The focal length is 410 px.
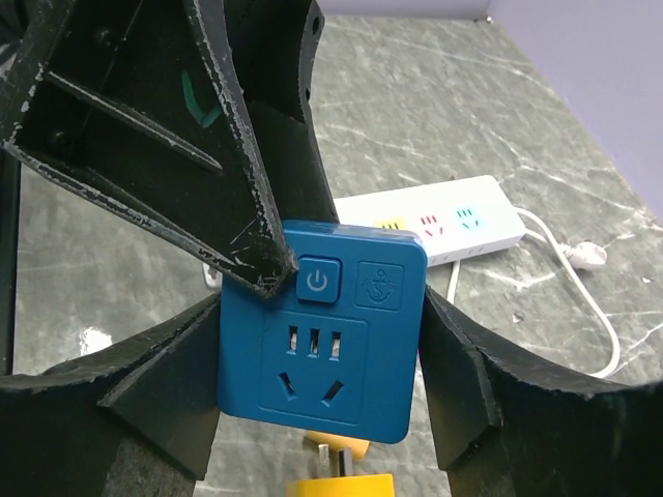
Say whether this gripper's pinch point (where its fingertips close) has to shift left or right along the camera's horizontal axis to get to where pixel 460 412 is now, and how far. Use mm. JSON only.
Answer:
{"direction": "right", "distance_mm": 32}

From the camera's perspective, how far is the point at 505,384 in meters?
0.069

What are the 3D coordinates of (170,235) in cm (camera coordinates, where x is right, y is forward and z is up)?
(-4.6, 11.2, 0.3)

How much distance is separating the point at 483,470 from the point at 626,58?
2.153 ft

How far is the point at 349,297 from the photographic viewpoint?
0.115m

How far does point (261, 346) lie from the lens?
120mm

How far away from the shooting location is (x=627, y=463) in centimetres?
4.1

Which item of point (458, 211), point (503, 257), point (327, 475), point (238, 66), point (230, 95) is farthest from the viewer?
point (503, 257)

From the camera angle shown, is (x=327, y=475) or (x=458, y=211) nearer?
(x=327, y=475)

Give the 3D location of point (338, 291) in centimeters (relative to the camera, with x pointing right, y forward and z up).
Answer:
(0.0, 11.5, -1.3)

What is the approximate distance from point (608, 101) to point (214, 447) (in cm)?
64.8

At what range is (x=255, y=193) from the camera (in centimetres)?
10.9

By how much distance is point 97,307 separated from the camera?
12.45 inches

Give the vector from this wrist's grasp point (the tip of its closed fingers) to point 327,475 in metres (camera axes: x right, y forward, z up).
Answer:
(-0.002, 0.123, -0.136)

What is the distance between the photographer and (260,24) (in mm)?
171

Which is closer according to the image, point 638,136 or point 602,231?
point 602,231

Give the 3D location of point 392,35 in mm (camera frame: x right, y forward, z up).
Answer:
(80, 618, 321)

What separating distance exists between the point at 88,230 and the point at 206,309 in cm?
29.0

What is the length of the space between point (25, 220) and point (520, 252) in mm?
475

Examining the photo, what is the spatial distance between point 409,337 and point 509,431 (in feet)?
0.167

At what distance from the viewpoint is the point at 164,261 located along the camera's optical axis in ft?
1.142

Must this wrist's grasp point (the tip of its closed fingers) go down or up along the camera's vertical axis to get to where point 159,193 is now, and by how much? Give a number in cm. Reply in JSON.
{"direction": "up", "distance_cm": 3.3}

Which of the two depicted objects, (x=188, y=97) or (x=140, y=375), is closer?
(x=140, y=375)

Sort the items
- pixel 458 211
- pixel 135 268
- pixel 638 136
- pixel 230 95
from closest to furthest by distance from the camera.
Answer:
pixel 230 95 < pixel 135 268 < pixel 458 211 < pixel 638 136

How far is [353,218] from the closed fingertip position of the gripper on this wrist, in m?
0.231

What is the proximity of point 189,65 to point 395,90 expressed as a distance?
0.479 meters

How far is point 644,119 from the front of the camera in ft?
1.741
